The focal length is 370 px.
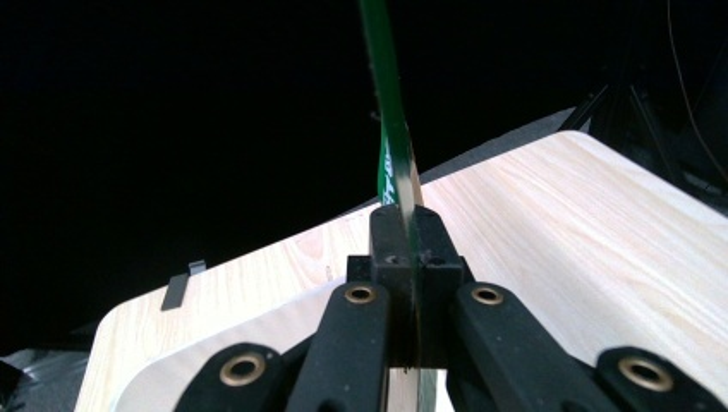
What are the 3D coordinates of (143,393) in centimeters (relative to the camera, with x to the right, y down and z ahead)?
(-14.1, 12.0, 23.8)

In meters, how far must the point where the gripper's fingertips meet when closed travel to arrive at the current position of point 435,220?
0.02

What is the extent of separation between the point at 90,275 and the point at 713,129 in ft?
5.66

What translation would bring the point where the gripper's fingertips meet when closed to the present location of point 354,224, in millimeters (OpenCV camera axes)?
(-18, 11, 318)

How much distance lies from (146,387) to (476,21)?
99.0 centimetres

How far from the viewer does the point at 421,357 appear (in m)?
0.08

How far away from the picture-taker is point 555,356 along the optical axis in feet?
0.18

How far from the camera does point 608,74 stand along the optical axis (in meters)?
1.15

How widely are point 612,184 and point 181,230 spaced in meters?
0.90

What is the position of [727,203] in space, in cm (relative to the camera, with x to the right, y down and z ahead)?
(107.1, -1.1, 108.9)

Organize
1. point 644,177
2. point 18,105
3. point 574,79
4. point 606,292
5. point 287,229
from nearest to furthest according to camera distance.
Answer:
1. point 606,292
2. point 644,177
3. point 18,105
4. point 287,229
5. point 574,79

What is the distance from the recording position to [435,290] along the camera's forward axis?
76mm

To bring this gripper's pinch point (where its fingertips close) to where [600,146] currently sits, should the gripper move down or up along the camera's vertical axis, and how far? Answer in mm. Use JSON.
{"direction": "up", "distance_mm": 79}

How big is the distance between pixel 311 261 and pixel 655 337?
30.2 cm

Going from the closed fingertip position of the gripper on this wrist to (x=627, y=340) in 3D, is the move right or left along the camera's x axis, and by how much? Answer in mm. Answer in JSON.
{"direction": "right", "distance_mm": 188}

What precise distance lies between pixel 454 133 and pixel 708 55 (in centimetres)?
69.0

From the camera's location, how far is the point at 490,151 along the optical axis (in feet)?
3.93

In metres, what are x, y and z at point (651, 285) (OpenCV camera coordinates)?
(0.234, 0.064, 0.300)

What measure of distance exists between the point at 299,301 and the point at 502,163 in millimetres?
310

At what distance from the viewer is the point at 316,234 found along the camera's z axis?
431mm

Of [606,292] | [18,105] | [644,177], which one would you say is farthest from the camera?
[18,105]

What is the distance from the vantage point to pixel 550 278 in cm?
32.5

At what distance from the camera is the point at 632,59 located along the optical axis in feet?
3.55

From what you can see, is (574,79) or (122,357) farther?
(574,79)

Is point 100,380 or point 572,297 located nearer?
point 572,297

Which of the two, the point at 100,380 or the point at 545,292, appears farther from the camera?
the point at 100,380

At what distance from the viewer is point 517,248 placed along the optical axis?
356mm
